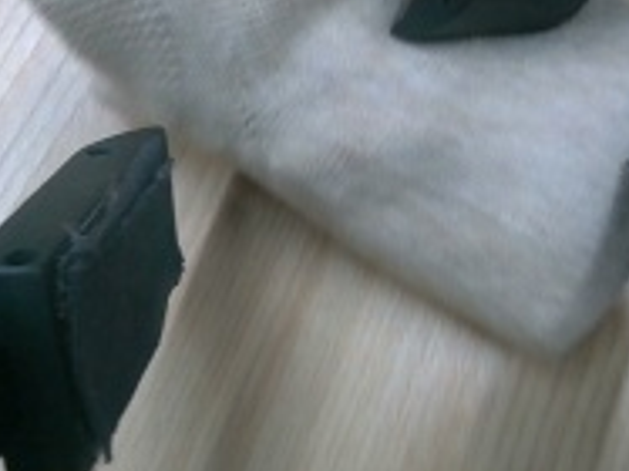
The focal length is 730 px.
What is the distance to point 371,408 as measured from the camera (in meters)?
0.108

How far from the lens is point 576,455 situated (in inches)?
4.19

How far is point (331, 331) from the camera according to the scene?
110mm

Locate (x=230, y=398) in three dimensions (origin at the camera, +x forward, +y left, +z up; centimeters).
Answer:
(10.9, 1.2, -2.4)

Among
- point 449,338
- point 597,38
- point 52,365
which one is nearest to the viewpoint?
point 52,365

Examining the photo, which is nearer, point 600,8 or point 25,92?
point 600,8

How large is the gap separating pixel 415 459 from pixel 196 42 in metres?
0.065

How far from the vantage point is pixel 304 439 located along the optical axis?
108 mm

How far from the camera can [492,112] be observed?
88 mm

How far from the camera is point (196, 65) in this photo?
0.085 meters

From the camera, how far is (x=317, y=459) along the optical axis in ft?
0.353

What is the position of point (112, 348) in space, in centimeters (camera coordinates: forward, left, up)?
(7.4, 2.0, -1.1)

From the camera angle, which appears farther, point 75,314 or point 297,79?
point 297,79

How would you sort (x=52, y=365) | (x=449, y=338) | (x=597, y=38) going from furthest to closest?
(x=449, y=338), (x=597, y=38), (x=52, y=365)

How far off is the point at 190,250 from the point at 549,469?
0.062 m

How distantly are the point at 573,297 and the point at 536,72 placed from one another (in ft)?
0.093

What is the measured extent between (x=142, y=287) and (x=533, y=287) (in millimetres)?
48

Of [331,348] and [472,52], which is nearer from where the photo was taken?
[472,52]

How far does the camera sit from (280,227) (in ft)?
0.371

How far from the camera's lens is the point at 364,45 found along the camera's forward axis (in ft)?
0.304

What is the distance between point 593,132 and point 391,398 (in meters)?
0.049

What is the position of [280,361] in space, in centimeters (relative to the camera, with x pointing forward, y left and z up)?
(11.0, 0.5, -1.8)
